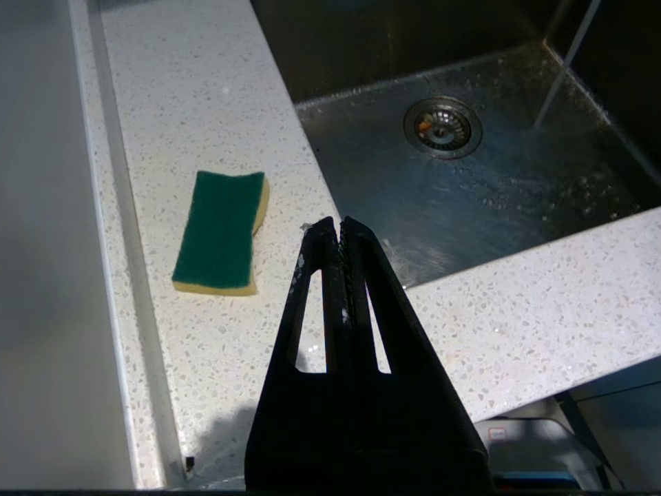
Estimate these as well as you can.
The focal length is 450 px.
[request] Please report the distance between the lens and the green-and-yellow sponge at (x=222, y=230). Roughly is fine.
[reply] Its depth is about 0.36 m.
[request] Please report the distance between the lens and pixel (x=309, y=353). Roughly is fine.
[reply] Its depth is about 0.30 m.
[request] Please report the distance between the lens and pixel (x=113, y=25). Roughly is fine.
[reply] Its depth is about 0.50 m.
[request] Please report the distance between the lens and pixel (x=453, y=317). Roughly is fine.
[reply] Its depth is about 0.32 m.
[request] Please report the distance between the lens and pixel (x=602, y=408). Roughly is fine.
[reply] Its depth is about 0.86 m.
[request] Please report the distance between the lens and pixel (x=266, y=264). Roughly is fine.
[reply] Its depth is about 0.35 m.
